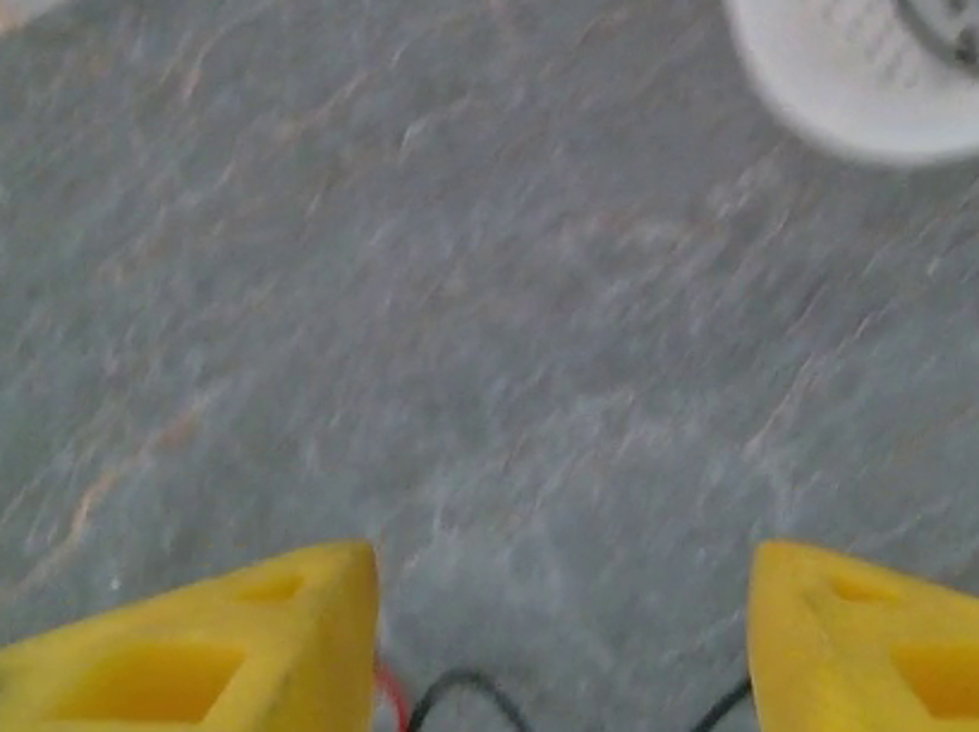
Query: Which way in the onboard image, up or down, gets the tool pointing at the white basket at pixel column 817, row 27?
Result: up
Query: How far back from the lens is the white basket at pixel column 817, row 27? Use centimetres. Leave out the unit.
Result: 20.5
Query: How far sideways must you move the gripper to be aligned with the white basket at pixel column 817, row 27? Use centimetres. Leave out the unit. Use signs: + is left.
Result: -5.5
